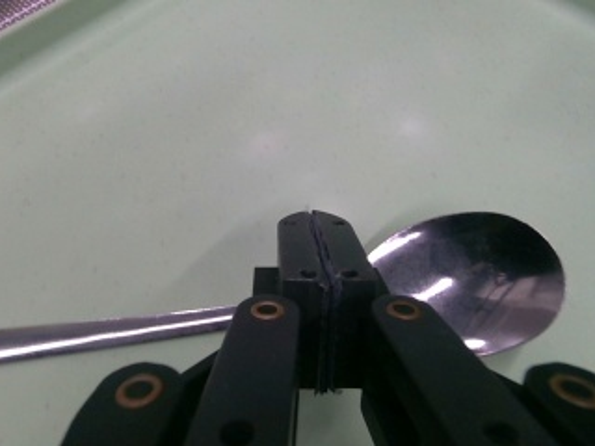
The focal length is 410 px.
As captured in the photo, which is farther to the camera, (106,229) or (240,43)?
(240,43)

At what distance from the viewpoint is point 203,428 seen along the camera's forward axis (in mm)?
47

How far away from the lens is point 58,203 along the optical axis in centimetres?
11.6

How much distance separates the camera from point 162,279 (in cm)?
11.0

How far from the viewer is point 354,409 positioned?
0.317 ft

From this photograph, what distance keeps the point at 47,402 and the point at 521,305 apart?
0.377 ft

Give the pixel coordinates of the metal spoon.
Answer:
(467, 270)

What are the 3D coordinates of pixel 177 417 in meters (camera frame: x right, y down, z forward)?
(-0.016, 0.026, 0.053)

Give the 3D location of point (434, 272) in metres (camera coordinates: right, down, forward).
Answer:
(0.032, 0.012, 0.098)

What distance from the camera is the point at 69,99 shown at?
0.13 metres

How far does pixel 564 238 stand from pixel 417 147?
0.05 metres

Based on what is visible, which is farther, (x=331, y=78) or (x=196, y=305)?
(x=331, y=78)

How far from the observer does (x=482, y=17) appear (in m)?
0.17

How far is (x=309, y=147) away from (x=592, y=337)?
9.8 centimetres

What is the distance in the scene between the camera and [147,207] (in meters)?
0.12

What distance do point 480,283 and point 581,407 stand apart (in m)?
0.04

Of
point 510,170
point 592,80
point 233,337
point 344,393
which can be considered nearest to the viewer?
point 233,337

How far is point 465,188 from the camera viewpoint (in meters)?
0.13
